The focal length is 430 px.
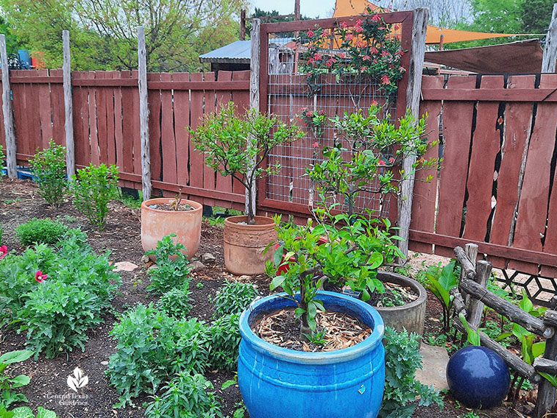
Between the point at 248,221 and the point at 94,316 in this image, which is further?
the point at 248,221

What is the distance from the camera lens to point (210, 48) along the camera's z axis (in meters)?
16.8

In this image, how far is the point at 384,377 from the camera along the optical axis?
2.08 meters

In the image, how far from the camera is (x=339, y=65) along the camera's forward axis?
163 inches

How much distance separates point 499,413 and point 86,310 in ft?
8.82

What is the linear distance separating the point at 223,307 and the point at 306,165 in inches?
78.3

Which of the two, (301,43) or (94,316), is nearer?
(94,316)

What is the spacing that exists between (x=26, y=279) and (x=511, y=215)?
3766 mm

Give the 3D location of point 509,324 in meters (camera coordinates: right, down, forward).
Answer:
(1.86, 0.93, 3.45)

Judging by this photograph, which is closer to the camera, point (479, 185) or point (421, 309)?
point (421, 309)

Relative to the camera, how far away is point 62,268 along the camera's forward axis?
3.08 meters

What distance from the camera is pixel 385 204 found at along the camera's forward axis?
4.18 meters

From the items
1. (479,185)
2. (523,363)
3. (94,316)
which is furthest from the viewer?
(479,185)

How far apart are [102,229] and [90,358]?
2.79 m

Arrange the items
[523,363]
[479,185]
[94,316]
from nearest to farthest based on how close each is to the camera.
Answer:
[523,363] < [94,316] < [479,185]

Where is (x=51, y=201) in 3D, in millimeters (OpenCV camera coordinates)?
(-3147, -107, 5976)

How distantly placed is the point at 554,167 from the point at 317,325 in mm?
2484

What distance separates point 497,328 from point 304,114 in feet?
8.64

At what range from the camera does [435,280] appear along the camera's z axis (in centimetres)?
338

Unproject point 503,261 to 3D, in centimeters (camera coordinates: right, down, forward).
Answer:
(196, 46, 373)

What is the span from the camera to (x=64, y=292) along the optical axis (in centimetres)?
275

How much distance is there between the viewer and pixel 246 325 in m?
2.18

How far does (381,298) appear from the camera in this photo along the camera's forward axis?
307 centimetres
